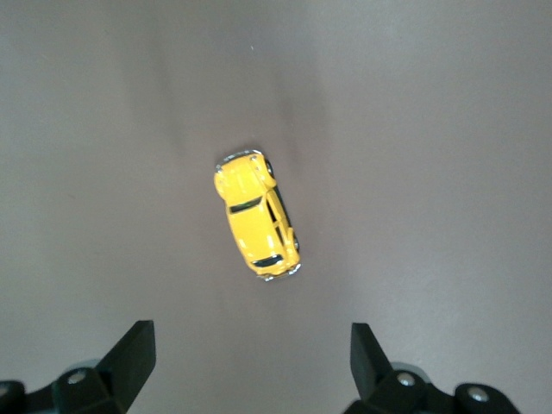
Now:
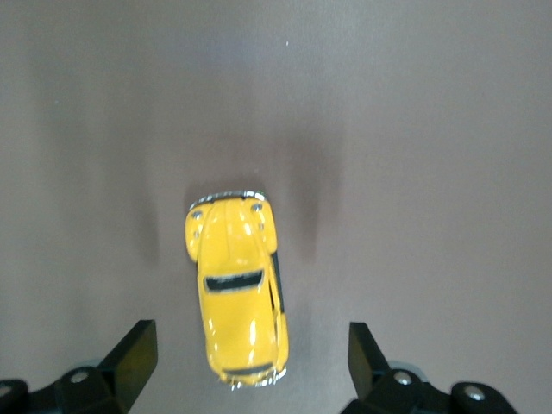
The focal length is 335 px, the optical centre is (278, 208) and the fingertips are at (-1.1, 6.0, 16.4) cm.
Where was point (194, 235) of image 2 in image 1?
[220, 183]
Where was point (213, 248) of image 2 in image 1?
[232, 190]
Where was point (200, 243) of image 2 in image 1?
[225, 187]
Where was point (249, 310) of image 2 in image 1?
[257, 221]
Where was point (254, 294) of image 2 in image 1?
[258, 211]
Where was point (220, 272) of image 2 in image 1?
[237, 202]
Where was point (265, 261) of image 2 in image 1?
[263, 191]
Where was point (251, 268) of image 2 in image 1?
[254, 196]
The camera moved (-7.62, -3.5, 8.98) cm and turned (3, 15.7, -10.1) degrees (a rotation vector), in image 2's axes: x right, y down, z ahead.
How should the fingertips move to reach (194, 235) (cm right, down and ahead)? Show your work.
In image 1: (220, 183)
Lens distortion: small
With the camera's turn undone = (220, 183) rotated by (-3, -15.7, 10.1) degrees = (123, 180)
Parallax in x = 123 - 194 = -71 px
Pixels from centre = 123 - 278 = -155 px
Depth = (focal length * move right - pixels from centre * move ahead) / parallax = (335 * (-7.62) - (-155) * 8.98) / (-71) = (-2552.7 - (-1391.9)) / (-71) = -1160.8 / (-71) = 16.3 cm
Right of the camera = (x - centre x) * depth / focal length = (194 - 278) * 16.3 / 335 = -4.1 cm
Down from the camera = (y - centre y) * depth / focal length = (235 - 208) * 16.3 / 335 = 1.3 cm
Offset = (right, down, depth) - fingertips = (-4.1, 1.3, 16.3) - (-1.1, 6.0, 16.4) = (-3.0, -4.7, -0.1) cm
Between the fingers? no
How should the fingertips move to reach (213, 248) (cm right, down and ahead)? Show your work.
In image 1: (232, 190)
Lens distortion: small
With the camera's turn undone = (232, 190) rotated by (-3, -15.7, 10.1) degrees = (136, 190)
Parallax in x = 136 - 213 = -77 px
Pixels from centre = 136 - 278 = -142 px
Depth = (focal length * move right - pixels from centre * move ahead) / parallax = (335 * (-7.62) - (-142) * 8.98) / (-77) = (-2552.7 - (-1275.16)) / (-77) = -1277.54 / (-77) = 16.6 cm
Right of the camera = (x - centre x) * depth / focal length = (213 - 278) * 16.6 / 335 = -3.2 cm
Down from the camera = (y - centre y) * depth / focal length = (248 - 208) * 16.6 / 335 = 2.0 cm
Offset = (right, down, depth) - fingertips = (-3.2, 2.0, 16.6) - (-1.1, 6.0, 16.4) = (-2.1, -4.0, 0.2) cm
Between the fingers? no
